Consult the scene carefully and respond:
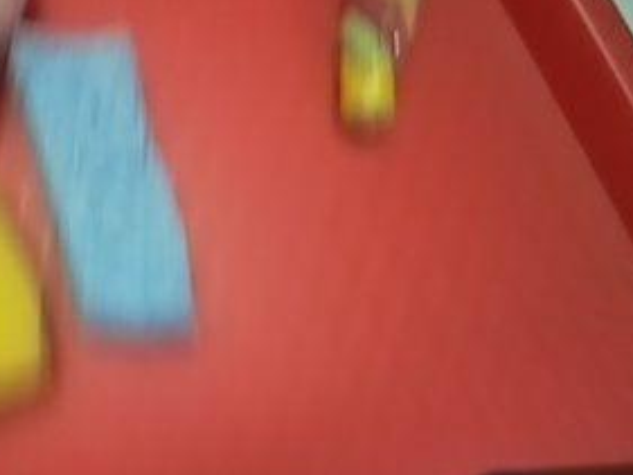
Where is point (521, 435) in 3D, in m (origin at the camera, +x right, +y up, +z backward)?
(0.051, -0.049, -0.190)

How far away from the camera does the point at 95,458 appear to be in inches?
6.46

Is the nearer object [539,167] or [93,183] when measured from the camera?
[93,183]

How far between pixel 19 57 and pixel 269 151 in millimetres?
63

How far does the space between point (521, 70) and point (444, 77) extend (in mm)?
21

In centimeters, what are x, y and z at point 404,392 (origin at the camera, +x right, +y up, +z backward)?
(2.2, -3.8, -18.5)

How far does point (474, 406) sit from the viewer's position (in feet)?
0.62

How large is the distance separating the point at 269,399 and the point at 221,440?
0.01 meters

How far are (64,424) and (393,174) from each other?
10.2cm

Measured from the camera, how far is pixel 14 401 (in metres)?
0.16

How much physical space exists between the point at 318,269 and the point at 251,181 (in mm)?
27

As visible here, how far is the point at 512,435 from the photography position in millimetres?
189

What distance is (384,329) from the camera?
0.19 meters

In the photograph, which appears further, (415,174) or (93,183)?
(415,174)

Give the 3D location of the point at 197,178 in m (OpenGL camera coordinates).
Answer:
(-0.029, 0.015, -0.183)

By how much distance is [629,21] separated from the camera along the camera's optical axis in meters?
0.22

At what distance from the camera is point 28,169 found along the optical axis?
17.1 centimetres

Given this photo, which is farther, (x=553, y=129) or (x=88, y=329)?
(x=553, y=129)

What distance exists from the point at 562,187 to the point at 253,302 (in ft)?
0.28

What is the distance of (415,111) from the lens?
19.9cm

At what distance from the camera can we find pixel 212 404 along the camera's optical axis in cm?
17.3
